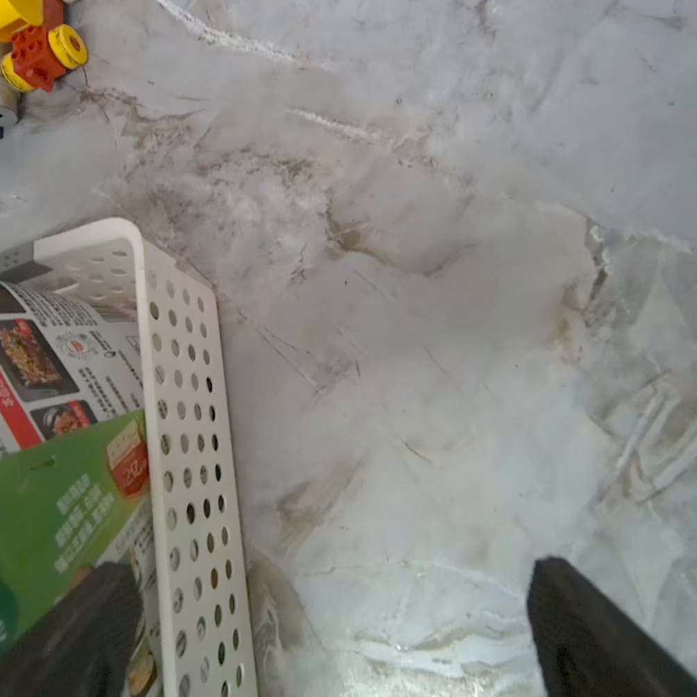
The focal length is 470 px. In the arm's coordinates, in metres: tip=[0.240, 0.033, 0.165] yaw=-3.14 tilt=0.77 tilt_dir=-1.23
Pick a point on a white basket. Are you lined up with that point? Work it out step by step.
White basket: pixel (96, 262)
Going straight down, the gripper lands at: (430, 503)
Error right in the picture ≈ -0.158 m
Error up in the picture ≈ 0.110 m
Picture right, in the arm's axes = (cos(yaw), sin(yaw)) = (cos(-3.14), sin(-3.14)) = (-1.000, -0.002)
Picture up, in the arm's axes = (-sin(yaw), cos(yaw)) = (0.002, -1.000)
Move = error right × picture right + error up × picture up = -0.158 × (-1.000, -0.002) + 0.110 × (0.002, -1.000) = (0.158, -0.110) m
Goal = tip + move = (0.240, 0.033) + (0.158, -0.110) = (0.398, -0.077) m
Length of the move = √(0.158² + (-0.110)²) = 0.193 m
Lined up (within 0.02 m)? 0.193 ≥ 0.02, so no
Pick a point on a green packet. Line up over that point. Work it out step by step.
Green packet: pixel (49, 515)
Going straight down, the gripper lands at: (430, 503)
Error right in the picture ≈ -0.096 m
Error up in the picture ≈ 0.005 m, after correcting for the viewing angle (in raw pixels, the point is below the landing spot)
Picture right, in the arm's axes = (cos(yaw), sin(yaw)) = (cos(-3.14), sin(-3.14)) = (-1.000, -0.002)
Picture up, in the arm's axes = (-sin(yaw), cos(yaw)) = (0.002, -1.000)
Move = error right × picture right + error up × picture up = -0.096 × (-1.000, -0.002) + 0.005 × (0.002, -1.000) = (0.096, -0.005) m
Goal = tip + move = (0.240, 0.033) + (0.096, -0.005) = (0.336, 0.028) m
Length of the move = √(0.096² + (-0.005)²) = 0.096 m
Lined up before the move (within 0.02 m)? 0.096 ≥ 0.02, so no
